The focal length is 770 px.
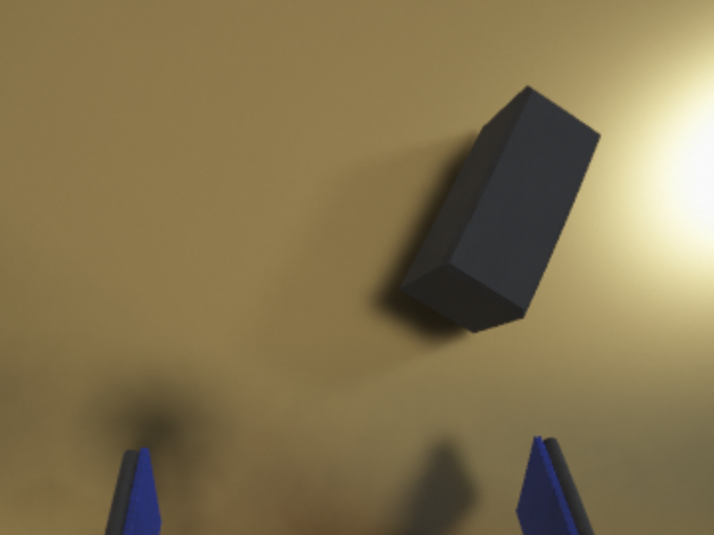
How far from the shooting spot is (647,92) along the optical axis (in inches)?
8.40

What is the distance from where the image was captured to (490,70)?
0.659 feet

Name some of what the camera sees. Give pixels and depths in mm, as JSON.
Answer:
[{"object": "block", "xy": [504, 214], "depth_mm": 160}]

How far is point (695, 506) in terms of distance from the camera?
0.628 feet

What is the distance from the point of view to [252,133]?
7.11 inches

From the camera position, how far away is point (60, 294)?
0.162 m

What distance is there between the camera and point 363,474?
17.1cm

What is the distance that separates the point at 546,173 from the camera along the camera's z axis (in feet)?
0.539

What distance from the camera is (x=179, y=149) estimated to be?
6.90 inches
